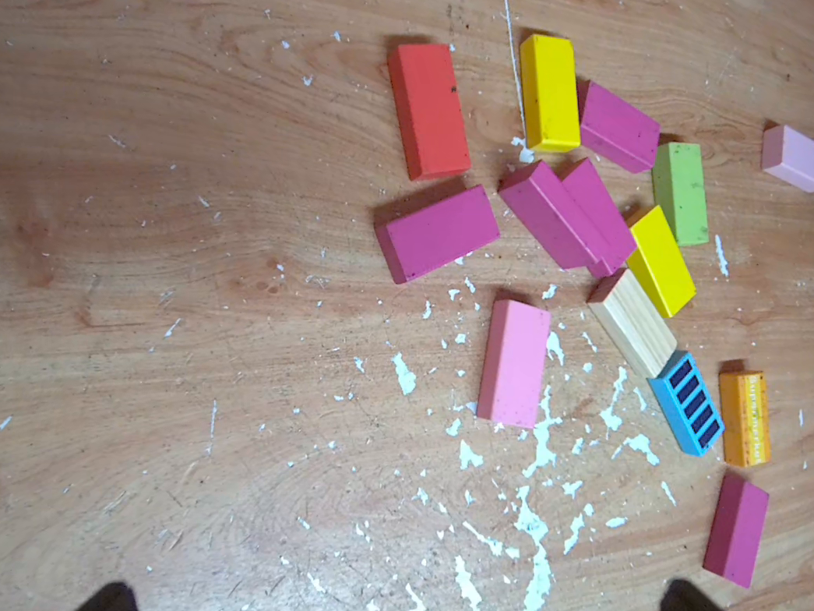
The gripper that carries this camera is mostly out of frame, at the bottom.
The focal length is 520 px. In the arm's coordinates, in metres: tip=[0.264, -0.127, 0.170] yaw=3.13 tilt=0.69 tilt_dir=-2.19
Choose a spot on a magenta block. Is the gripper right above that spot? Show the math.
Magenta block: pixel (422, 241)
Spot straight below the gripper: (251, 461)
Offset right in the picture ≈ 0.076 m
Offset up in the picture ≈ 0.095 m
Picture right, in the arm's axes = (cos(yaw), sin(yaw)) = (cos(3.13), sin(3.13)) = (-1.000, 0.012)
Picture up, in the arm's axes = (-sin(yaw), cos(yaw)) = (-0.012, -1.000)
Move = offset right × picture right + offset up × picture up = 0.076 × (-1.000, 0.012) + 0.095 × (-0.012, -1.000) = (-0.077, -0.094) m
New position = tip + move = (0.264, -0.127) + (-0.077, -0.094) = (0.187, -0.221) m
Length of the move = √((-0.077)² + (-0.094)²) = 0.122 m
Lined up (within 0.02 m)? 0.122 ≥ 0.02, so no
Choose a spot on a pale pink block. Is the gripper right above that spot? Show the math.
Pale pink block: pixel (796, 160)
Spot straight below the gripper: (251, 461)
Offset right in the picture ≈ 0.380 m
Offset up in the picture ≈ 0.176 m
Picture right, in the arm's axes = (cos(yaw), sin(yaw)) = (cos(3.13), sin(3.13)) = (-1.000, 0.012)
Picture up, in the arm's axes = (-sin(yaw), cos(yaw)) = (-0.012, -1.000)
Move = offset right × picture right + offset up × picture up = 0.380 × (-1.000, 0.012) + 0.176 × (-0.012, -1.000) = (-0.382, -0.171) m
New position = tip + move = (0.264, -0.127) + (-0.382, -0.171) = (-0.118, -0.298) m
Length of the move = √((-0.382)² + (-0.171)²) = 0.419 m
Lined up (within 0.02 m)? 0.419 ≥ 0.02, so no
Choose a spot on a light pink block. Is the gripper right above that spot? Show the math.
Light pink block: pixel (521, 322)
Spot straight below the gripper: (251, 461)
Offset right in the picture ≈ 0.134 m
Offset up in the picture ≈ 0.060 m
Picture right, in the arm's axes = (cos(yaw), sin(yaw)) = (cos(3.13), sin(3.13)) = (-1.000, 0.012)
Picture up, in the arm's axes = (-sin(yaw), cos(yaw)) = (-0.012, -1.000)
Move = offset right × picture right + offset up × picture up = 0.134 × (-1.000, 0.012) + 0.060 × (-0.012, -1.000) = (-0.135, -0.058) m
New position = tip + move = (0.264, -0.127) + (-0.135, -0.058) = (0.129, -0.185) m
Length of the move = √((-0.135)² + (-0.058)²) = 0.147 m
Lined up (within 0.02 m)? 0.147 ≥ 0.02, so no
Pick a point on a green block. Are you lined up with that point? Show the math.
Green block: pixel (677, 169)
Spot straight below the gripper: (251, 461)
Offset right in the picture ≈ 0.254 m
Offset up in the picture ≈ 0.152 m
Picture right, in the arm's axes = (cos(yaw), sin(yaw)) = (cos(3.13), sin(3.13)) = (-1.000, 0.012)
Picture up, in the arm's axes = (-sin(yaw), cos(yaw)) = (-0.012, -1.000)
Move = offset right × picture right + offset up × picture up = 0.254 × (-1.000, 0.012) + 0.152 × (-0.012, -1.000) = (-0.256, -0.149) m
New position = tip + move = (0.264, -0.127) + (-0.256, -0.149) = (0.008, -0.276) m
Length of the move = √((-0.256)² + (-0.149)²) = 0.296 m
Lined up (within 0.02 m)? 0.296 ≥ 0.02, so no
